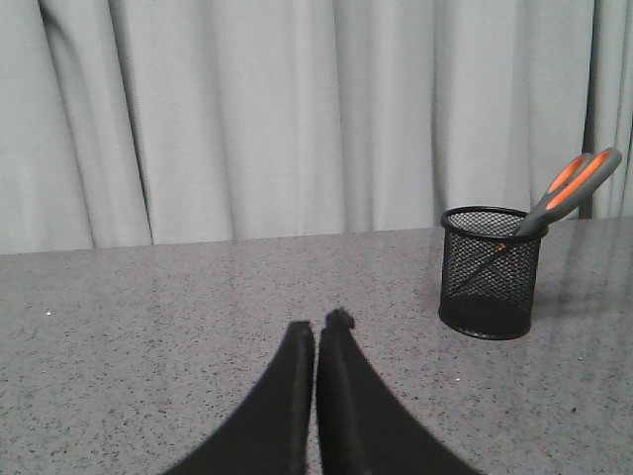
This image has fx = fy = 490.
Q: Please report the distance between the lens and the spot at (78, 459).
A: It's roughly 30.1 centimetres from the lens.
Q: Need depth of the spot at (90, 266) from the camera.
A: It's 58.1 centimetres away.
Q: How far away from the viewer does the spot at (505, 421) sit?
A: 33.2 centimetres, roughly.
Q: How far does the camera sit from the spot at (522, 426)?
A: Somewhere near 32.7 centimetres.
